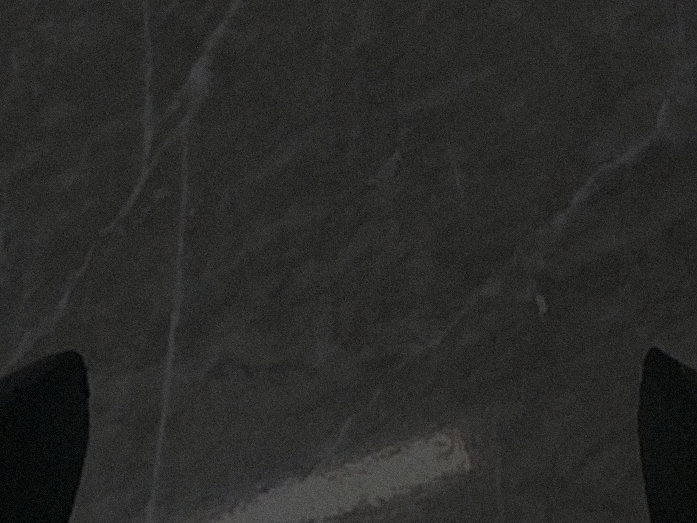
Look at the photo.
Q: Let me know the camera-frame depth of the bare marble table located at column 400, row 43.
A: about 40.0cm
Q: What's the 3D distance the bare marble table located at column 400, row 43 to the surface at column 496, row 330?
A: about 12.7cm
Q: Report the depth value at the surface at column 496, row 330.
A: about 35.8cm
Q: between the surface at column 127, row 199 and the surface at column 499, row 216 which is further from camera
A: the surface at column 127, row 199
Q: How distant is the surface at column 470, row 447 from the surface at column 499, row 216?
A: about 8.7cm
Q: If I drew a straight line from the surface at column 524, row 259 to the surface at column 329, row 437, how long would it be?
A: about 10.1cm
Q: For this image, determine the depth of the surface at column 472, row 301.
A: about 36.4cm
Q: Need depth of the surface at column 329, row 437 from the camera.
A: about 37.4cm
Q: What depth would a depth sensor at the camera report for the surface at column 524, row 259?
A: about 36.0cm
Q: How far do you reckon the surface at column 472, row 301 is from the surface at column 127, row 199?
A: about 16.5cm
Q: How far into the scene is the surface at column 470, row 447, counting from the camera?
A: about 35.3cm
